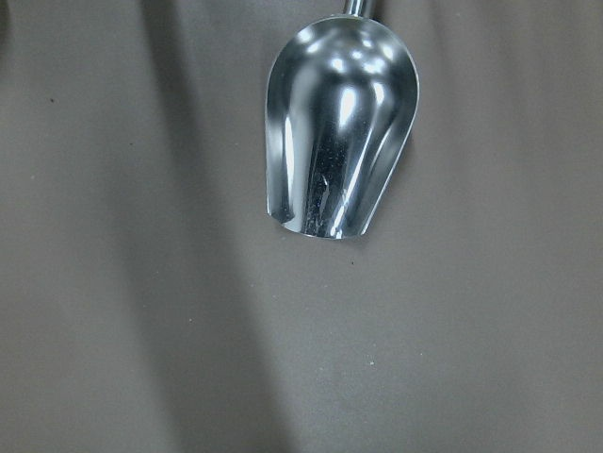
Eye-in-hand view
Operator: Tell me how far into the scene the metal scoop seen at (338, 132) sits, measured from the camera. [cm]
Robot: 28.6 centimeters
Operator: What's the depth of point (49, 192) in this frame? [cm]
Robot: 32.2 centimeters
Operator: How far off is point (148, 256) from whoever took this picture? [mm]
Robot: 327 millimeters
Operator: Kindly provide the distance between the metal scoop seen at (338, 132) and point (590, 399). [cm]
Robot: 28.4 centimeters
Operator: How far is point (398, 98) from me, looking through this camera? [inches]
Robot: 11.2 inches
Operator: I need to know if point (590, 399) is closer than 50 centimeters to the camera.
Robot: Yes
